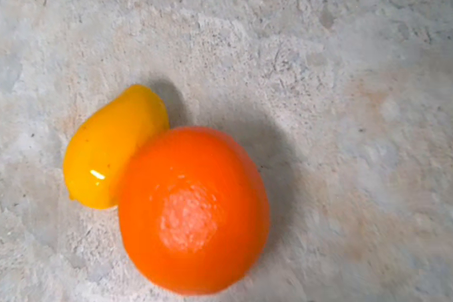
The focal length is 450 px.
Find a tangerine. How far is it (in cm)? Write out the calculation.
Location: (192, 188)
Endpoints: (118, 211), (268, 211)
Span in the image = 268 − 118 = 150 px
Physical span ≈ 4.0 cm
Distance from the camera = focal length × physical span / span in the image = 450 × 4.0 / 150 = 12.0 cm
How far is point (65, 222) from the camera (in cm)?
15.5
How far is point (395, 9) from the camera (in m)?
0.14
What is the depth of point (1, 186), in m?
0.16
